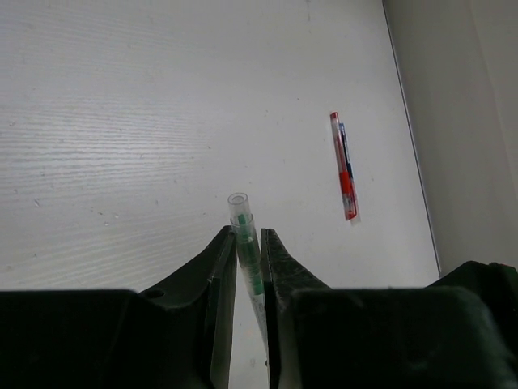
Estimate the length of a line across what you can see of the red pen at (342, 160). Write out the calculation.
True span: about 14.9 cm
Opposite edges: (335, 111), (351, 218)
Span in the image = sqrt((351 - 335)^2 + (218 - 111)^2) = 108 px
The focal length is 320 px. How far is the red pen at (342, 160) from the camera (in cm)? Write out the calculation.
Distance = focal length * true span / span in the image = 320 * 14.9 / 108 = 44.1 cm
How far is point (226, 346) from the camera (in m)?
0.10
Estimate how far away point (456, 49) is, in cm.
60.2
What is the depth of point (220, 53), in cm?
32.4
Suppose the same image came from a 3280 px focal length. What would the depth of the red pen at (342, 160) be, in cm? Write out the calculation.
Distance = focal length * true span / span in the image = 3280 * 14.9 / 108 = 452.5 cm
